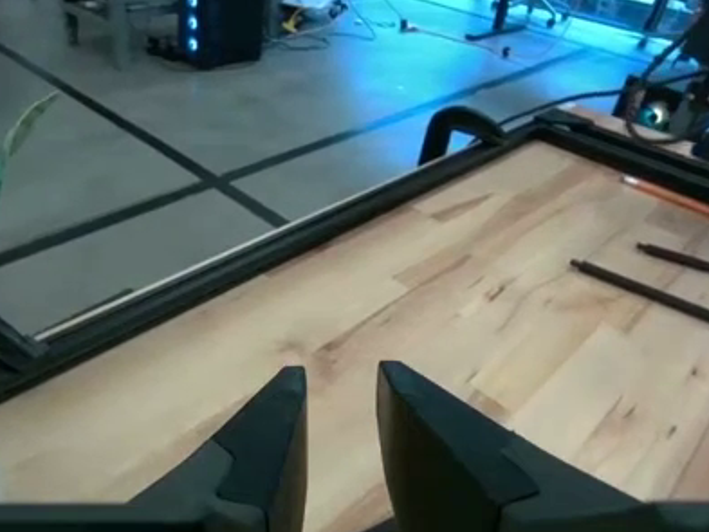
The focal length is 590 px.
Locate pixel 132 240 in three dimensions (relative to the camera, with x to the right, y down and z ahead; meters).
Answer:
(-0.762, -0.087, 1.933)

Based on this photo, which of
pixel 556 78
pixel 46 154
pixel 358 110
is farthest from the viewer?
pixel 556 78

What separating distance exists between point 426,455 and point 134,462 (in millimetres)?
304

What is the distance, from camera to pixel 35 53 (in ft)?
11.005

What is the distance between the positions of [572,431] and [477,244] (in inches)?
8.94

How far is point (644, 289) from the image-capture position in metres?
0.556

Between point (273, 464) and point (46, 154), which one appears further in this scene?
point (46, 154)

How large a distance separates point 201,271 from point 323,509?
225 millimetres

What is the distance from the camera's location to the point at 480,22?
16.330 feet

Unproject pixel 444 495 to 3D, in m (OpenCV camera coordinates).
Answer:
(0.011, 0.028, 0.072)

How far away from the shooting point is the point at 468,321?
0.488m

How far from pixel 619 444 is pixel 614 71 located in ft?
14.797

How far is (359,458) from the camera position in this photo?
1.182 feet

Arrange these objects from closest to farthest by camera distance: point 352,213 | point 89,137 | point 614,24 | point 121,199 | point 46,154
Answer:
point 352,213
point 121,199
point 46,154
point 89,137
point 614,24

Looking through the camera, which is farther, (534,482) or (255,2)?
(255,2)

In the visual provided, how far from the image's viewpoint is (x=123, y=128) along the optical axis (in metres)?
2.646

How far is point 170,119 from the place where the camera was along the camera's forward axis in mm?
2787

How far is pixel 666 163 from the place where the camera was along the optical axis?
2.584 feet

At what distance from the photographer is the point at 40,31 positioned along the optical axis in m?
3.677

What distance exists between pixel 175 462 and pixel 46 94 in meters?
3.112

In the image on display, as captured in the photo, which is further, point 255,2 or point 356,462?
point 255,2

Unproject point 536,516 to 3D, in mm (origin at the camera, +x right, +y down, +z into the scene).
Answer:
(17, 23, 55)

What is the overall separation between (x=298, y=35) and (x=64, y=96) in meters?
1.910
